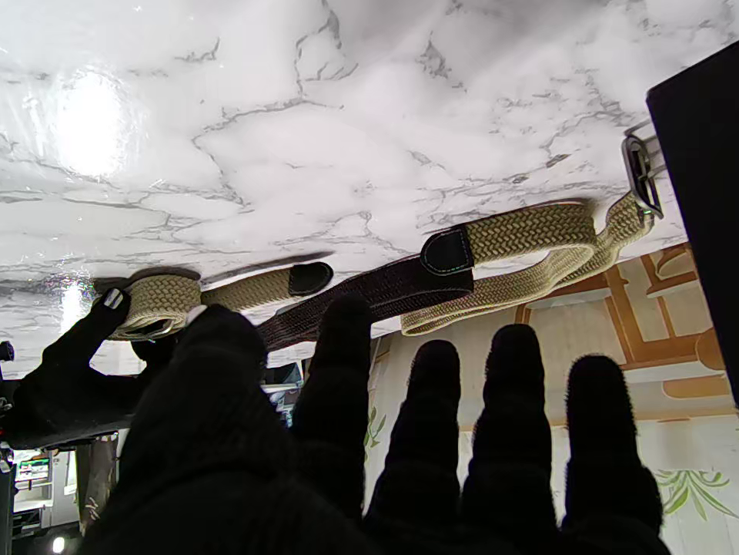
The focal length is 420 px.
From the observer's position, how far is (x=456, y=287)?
368 mm

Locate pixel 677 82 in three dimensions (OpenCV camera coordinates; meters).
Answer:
(0.132, -0.083, 0.171)

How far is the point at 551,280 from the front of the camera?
1.277 feet

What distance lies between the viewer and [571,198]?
285 millimetres

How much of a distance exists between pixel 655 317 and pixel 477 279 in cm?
25.2

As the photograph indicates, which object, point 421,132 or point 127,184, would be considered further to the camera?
point 127,184

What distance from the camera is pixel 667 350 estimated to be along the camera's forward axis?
0.484 metres

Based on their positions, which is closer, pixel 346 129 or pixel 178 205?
pixel 346 129

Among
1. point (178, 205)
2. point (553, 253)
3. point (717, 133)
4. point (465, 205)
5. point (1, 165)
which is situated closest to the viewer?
point (717, 133)

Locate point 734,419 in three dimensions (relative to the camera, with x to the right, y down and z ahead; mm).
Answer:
(404, 157, 421)

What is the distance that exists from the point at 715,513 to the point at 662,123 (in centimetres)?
47.4

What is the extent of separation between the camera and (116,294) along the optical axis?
1.155ft

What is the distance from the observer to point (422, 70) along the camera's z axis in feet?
0.535

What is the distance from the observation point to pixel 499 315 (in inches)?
26.05

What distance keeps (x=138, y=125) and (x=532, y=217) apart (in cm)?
23.5

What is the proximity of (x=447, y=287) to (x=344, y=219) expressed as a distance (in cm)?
12.7

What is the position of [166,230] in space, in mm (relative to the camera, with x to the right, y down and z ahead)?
(-127, -29, 280)

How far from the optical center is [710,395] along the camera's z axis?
44.2cm

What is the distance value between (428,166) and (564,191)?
0.353 feet

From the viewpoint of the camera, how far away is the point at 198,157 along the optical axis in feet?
0.680

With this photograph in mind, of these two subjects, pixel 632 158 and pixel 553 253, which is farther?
pixel 553 253

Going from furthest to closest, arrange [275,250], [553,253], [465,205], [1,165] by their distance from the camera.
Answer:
[553,253] → [275,250] → [465,205] → [1,165]

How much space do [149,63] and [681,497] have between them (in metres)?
0.610
